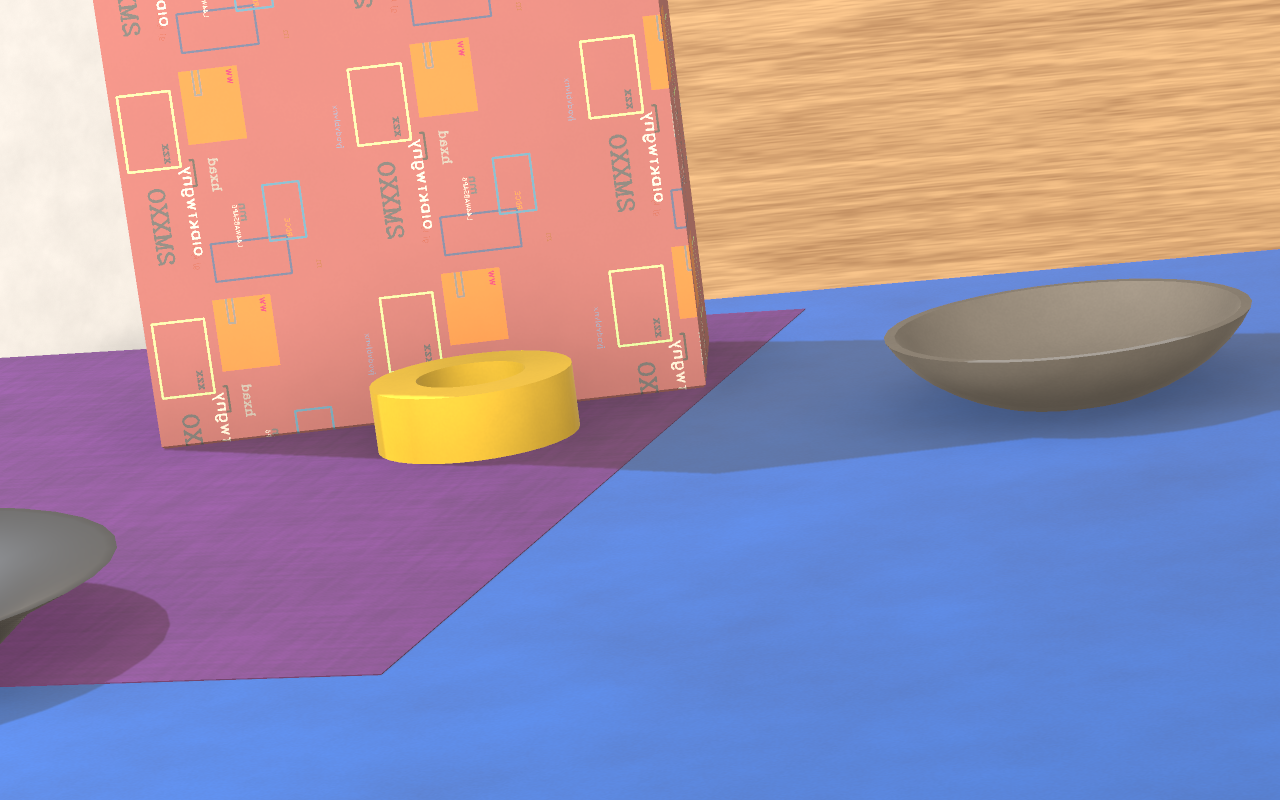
Prompt: What distance is the spot at (721,484) from the camera at? (Unit: centimeters) Answer in JSON.
Response: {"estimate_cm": 104.3}

Prompt: What distance is the bowl at (1070,333) from the camera at? (Unit: centimeters) Answer in JSON.
Response: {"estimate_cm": 113.4}

Prompt: Tell me which of the spot at (207,16) and the spot at (706,547) sits nearer to the lens. Answer in JSON.
Response: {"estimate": "spot at (706,547)"}

Prompt: Looking at this photo, is the spot at (192,390) farther from the camera than the spot at (78,11)? Answer in JSON.
Response: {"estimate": false}

